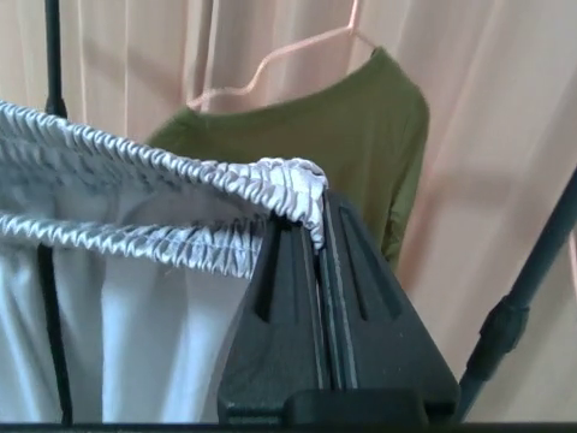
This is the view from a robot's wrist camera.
> Where along the depth axis is the point at (555,137), counting from the camera? Tell me briefly.
It's about 55.0 cm away.
> Give me the range from the camera to the point at (572,362). Tell me briefly.
The camera is 69.0 cm from the point at (572,362).
> does the point at (456,286) exceed 35 cm in distance from the camera
Answer yes or no.
Yes
